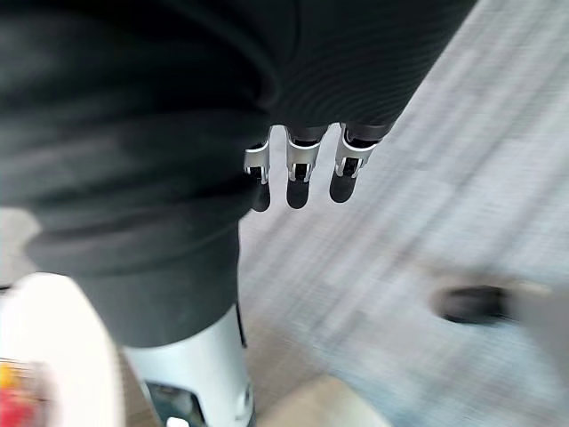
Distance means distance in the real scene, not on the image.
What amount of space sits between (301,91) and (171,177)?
4.1 centimetres

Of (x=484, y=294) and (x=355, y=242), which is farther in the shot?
(x=355, y=242)

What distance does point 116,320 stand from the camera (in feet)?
0.210

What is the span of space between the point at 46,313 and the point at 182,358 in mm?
727

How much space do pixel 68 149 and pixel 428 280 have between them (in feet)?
1.942

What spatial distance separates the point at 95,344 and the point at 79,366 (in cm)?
5.7

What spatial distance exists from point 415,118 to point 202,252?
25.80 inches

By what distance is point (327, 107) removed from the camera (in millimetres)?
79

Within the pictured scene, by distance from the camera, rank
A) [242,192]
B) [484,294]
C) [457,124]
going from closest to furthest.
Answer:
[242,192] → [484,294] → [457,124]

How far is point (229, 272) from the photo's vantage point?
0.073m

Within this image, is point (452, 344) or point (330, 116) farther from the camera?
point (452, 344)

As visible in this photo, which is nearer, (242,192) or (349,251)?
(242,192)

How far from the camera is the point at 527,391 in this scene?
1.417 ft

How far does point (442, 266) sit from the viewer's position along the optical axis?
1.694 feet

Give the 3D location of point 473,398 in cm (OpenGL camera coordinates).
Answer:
(33.9, -30.2, -46.1)

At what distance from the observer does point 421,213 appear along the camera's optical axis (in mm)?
546

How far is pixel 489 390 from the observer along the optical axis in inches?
17.88

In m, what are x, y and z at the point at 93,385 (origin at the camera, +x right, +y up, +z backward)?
(-0.330, -0.289, -0.479)

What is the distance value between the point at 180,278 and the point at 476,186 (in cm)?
61.5

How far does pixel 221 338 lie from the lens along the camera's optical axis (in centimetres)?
7.1

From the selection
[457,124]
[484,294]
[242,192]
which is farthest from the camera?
[457,124]

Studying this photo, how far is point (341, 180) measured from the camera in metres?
0.178

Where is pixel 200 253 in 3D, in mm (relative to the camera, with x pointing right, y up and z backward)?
(-18, -7, -62)
